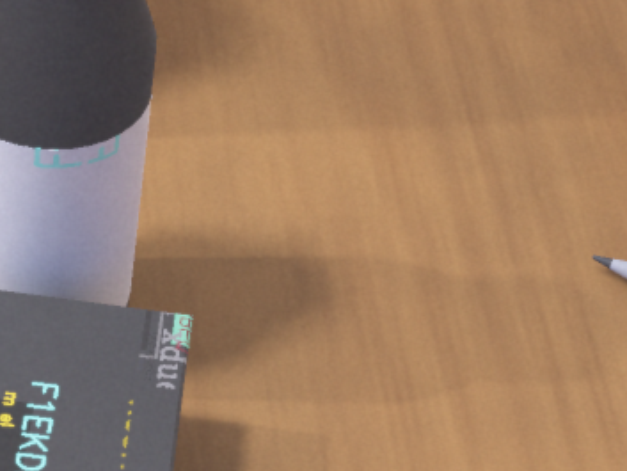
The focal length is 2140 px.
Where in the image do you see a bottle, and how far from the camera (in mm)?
(45,86), 416 mm

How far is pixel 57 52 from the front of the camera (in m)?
0.413

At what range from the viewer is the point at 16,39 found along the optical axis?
413 mm

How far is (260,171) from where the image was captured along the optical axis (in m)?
0.541

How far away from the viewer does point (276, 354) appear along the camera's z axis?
1.627 ft

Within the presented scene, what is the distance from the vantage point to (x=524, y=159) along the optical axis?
558mm

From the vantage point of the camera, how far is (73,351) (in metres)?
0.437

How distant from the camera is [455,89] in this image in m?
0.574
